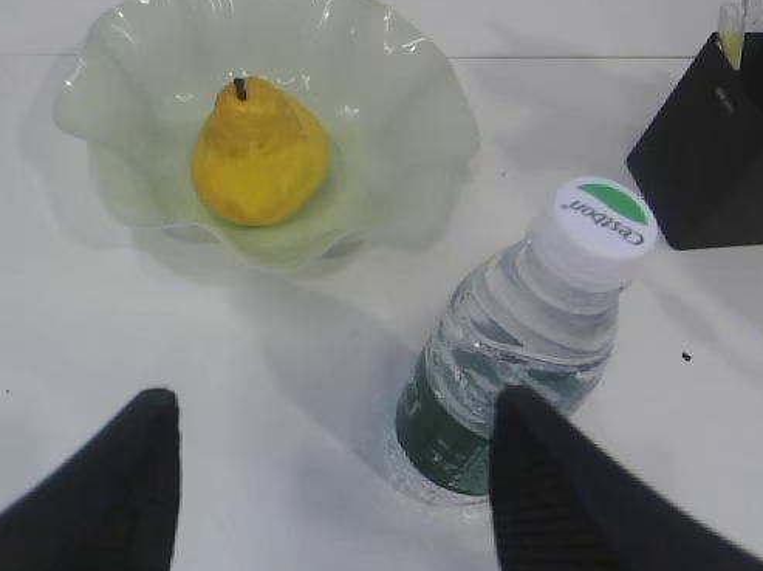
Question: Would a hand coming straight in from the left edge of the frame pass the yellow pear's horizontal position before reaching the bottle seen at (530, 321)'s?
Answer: Yes.

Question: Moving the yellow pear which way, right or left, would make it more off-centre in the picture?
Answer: Left.

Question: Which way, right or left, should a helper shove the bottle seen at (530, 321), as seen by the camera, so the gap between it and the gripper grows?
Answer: Right.

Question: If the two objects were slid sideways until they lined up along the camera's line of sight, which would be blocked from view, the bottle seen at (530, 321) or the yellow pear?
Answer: The yellow pear.

